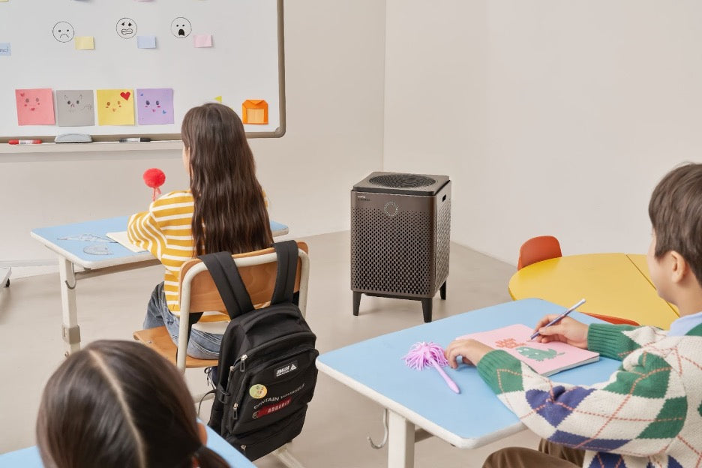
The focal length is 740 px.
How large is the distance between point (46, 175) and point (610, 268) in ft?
10.7

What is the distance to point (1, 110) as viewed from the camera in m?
3.95

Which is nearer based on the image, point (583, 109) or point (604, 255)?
point (604, 255)

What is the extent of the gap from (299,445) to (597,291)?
1.12 meters

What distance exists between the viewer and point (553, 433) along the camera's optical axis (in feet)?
4.24

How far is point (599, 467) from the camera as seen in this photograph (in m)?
1.34

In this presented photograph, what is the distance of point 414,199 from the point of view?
141 inches

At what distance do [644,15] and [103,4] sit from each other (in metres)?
2.81

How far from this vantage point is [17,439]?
2.59 metres

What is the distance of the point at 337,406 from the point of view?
2.84 metres

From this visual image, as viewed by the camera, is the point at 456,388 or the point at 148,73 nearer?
the point at 456,388

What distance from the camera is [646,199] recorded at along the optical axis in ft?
12.2

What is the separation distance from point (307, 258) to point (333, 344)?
1.36 metres

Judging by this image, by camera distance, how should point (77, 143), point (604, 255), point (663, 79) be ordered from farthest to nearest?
point (77, 143) > point (663, 79) > point (604, 255)

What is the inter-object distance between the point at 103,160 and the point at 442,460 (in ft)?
9.74

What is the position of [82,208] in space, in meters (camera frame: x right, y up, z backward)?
(-1.63, 0.16, -4.52)

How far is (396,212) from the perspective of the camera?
3.61 metres

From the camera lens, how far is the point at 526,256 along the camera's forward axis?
2.64 metres

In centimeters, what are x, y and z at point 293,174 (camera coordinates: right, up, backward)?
(-41, 42, -526)

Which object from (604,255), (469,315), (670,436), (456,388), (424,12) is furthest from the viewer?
(424,12)

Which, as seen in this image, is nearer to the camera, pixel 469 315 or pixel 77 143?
pixel 469 315

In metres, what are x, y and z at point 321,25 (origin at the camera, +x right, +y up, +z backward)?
(-0.20, 1.44, -5.13)

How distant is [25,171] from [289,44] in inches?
73.6
